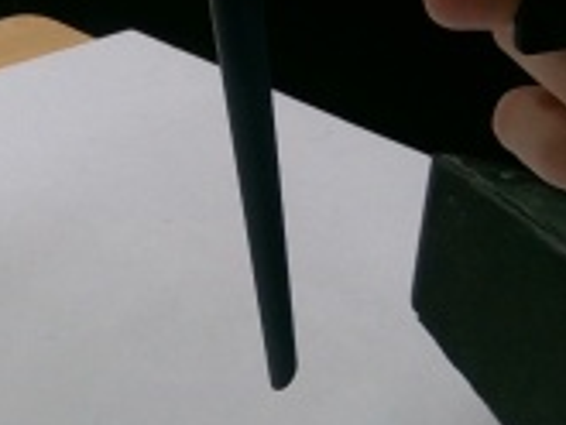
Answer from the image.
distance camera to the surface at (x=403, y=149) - 50.3 centimeters
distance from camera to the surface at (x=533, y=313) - 8.9 centimeters
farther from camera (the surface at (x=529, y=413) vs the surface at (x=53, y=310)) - the surface at (x=53, y=310)
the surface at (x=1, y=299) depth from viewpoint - 28.2 centimeters
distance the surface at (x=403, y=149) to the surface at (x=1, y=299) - 29.7 centimeters
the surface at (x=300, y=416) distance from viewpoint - 28.3 centimeters
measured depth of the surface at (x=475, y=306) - 10.0 centimeters
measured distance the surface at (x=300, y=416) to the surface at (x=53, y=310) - 10.2 centimeters
